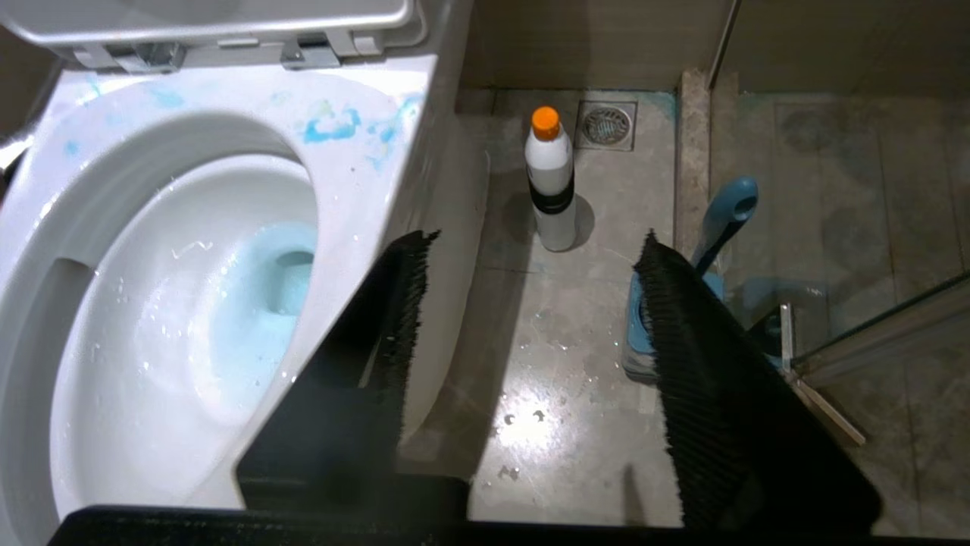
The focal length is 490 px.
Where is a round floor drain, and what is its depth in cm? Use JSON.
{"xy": [604, 122], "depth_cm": 91.0}
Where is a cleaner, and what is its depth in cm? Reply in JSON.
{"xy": [547, 142], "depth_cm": 57.4}
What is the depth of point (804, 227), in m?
0.755
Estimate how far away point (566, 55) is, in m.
0.830
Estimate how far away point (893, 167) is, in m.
0.769
